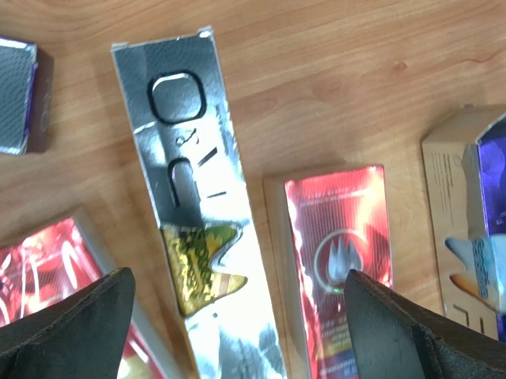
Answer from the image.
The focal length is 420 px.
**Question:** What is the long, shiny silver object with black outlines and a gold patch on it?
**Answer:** A long, narrow box

**Question:** What is the projected distance from the fingertips to the red carton at (335, 244) along the approach direction (cm)? Format: JSON
**Answer:** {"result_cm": 5.4}

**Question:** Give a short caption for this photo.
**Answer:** Shiny boxes on a wooden surface

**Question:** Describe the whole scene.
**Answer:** Several boxes with shiny, reflective faces in silver, red and purple are spread out on a wood-grain surface. A long silver one lies near the middle, with red ones on either side of it and others partly cut off at the edges. Two dark gripper fingers reach in from the bottom corners.

